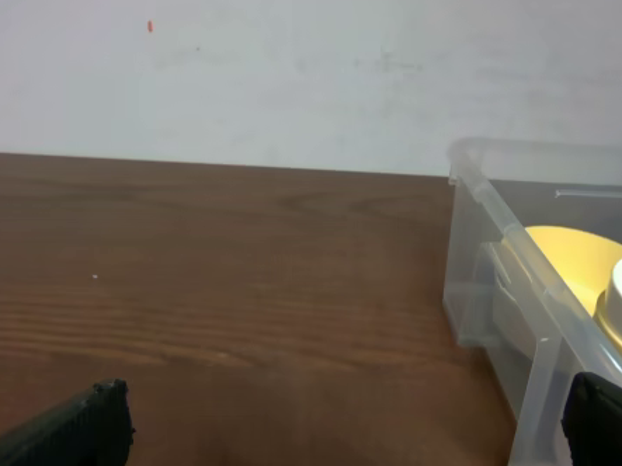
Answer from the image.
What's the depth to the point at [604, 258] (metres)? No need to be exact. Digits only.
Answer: 0.35
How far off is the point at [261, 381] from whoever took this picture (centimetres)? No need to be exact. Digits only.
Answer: 31
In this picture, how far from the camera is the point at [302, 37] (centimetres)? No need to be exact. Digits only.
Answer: 54
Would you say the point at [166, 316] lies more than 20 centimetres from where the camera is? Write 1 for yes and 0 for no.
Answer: 1
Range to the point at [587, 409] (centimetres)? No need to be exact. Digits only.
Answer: 8
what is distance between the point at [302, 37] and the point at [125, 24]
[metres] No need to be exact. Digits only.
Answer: 0.21
